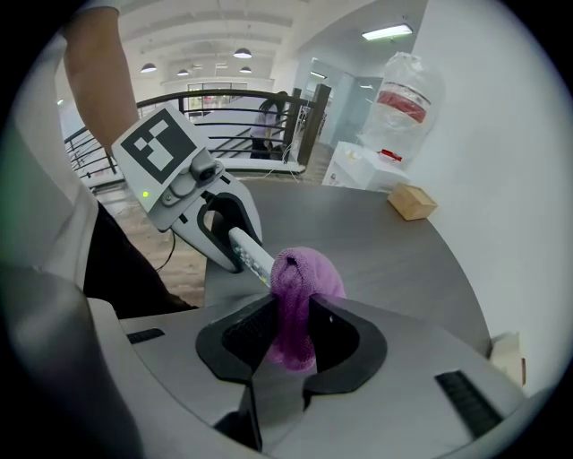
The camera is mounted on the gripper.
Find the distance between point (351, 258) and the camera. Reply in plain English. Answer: Measured from the camera, point (351, 258) is 23.6 centimetres away.
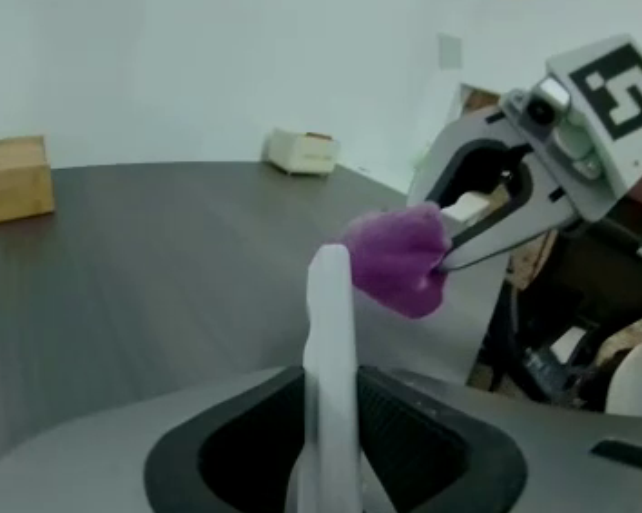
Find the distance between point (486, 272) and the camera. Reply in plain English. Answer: Measured from the camera, point (486, 272) is 56.6 centimetres away.
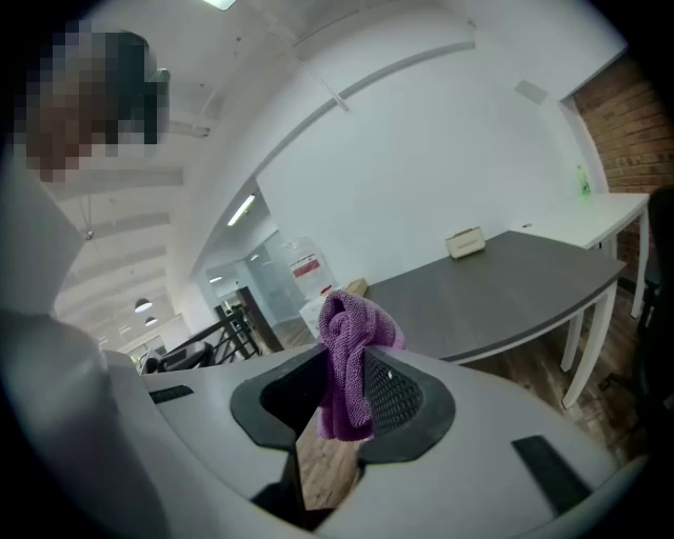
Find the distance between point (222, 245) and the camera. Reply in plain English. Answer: Measured from the camera, point (222, 245) is 366.7 centimetres away.
